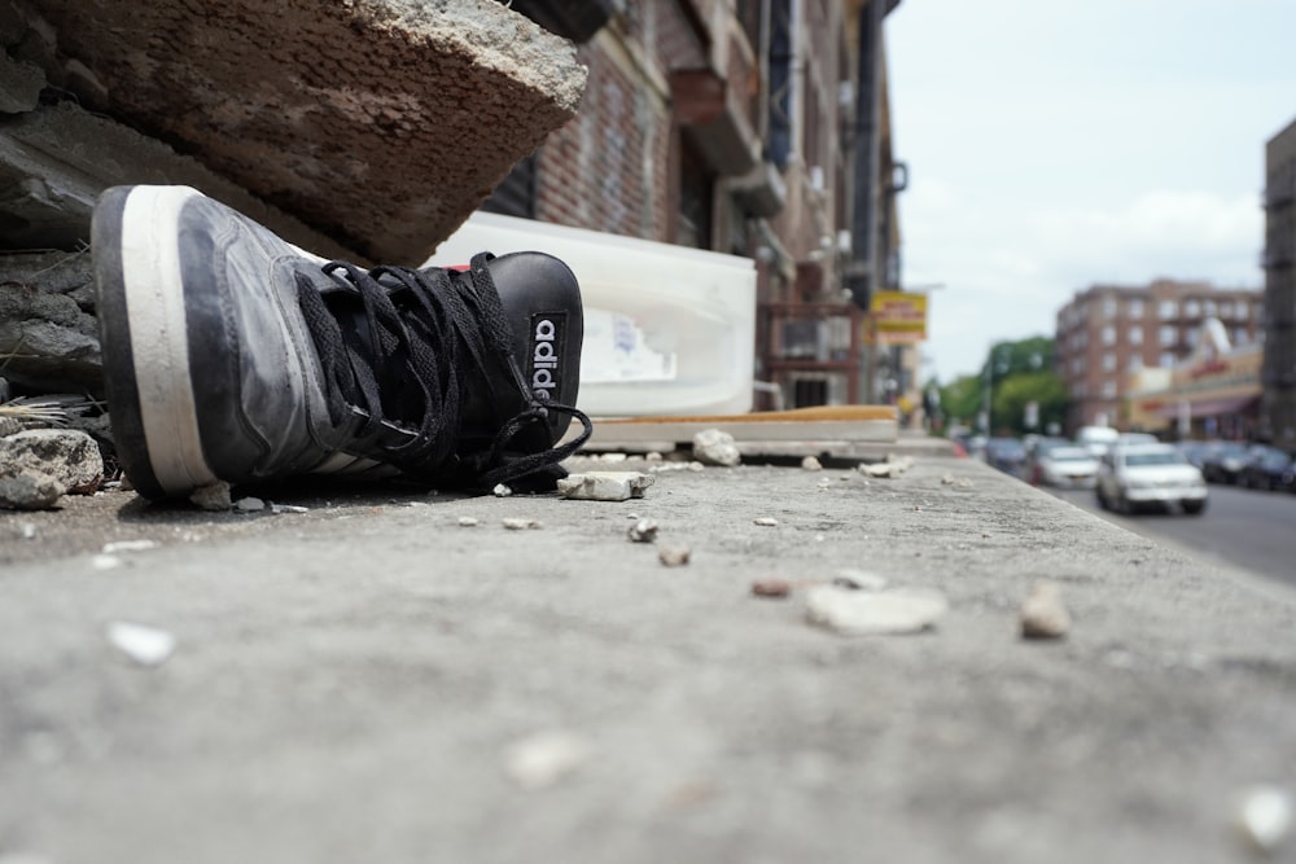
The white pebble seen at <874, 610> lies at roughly 27.5 cm from the camera.
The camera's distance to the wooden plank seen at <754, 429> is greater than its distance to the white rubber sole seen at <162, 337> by 39.3 cm.
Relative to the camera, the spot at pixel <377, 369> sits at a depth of 44.6 cm.
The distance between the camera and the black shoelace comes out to 44.8 cm.
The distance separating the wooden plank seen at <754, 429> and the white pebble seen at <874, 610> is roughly 48.5 cm.
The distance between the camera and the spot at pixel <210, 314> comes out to 37.2 cm.
